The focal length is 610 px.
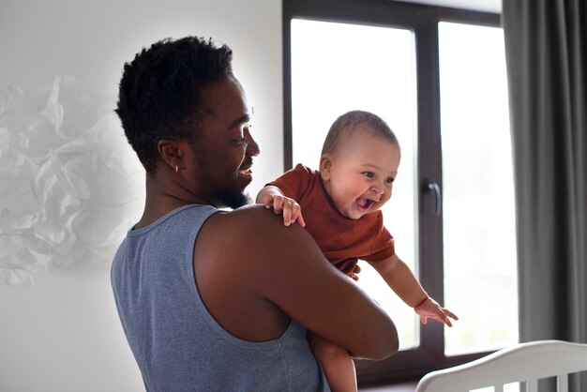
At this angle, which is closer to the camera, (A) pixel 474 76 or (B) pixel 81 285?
(B) pixel 81 285

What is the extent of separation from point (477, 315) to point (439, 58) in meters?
1.24

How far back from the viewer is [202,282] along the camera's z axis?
3.03ft

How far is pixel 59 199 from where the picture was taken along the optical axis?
1.96m

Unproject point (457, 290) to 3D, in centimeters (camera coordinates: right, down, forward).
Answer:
(78, 45, 288)

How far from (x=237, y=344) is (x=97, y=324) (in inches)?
50.1

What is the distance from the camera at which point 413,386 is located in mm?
2580

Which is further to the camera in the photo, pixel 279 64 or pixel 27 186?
pixel 279 64

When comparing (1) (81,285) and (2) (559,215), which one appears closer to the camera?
(1) (81,285)

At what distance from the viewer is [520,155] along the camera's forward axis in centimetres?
254

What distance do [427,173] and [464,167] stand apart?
0.26 metres

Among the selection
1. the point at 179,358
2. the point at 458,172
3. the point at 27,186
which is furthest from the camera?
the point at 458,172

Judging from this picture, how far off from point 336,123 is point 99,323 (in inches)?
45.7

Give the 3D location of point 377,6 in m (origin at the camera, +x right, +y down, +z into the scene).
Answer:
(0.36, -0.82, 2.61)

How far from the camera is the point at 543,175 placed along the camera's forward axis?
8.44ft

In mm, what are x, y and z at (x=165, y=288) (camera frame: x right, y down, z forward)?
(-202, 146, 958)

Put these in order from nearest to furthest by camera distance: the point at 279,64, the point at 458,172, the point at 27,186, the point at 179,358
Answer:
the point at 179,358 < the point at 27,186 < the point at 279,64 < the point at 458,172

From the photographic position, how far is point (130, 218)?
6.78 ft

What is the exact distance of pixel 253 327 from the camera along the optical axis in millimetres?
945

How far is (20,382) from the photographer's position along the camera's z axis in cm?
196

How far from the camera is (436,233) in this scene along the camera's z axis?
2.73 metres

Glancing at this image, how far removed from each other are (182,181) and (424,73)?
190 centimetres

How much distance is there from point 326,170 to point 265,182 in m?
0.86
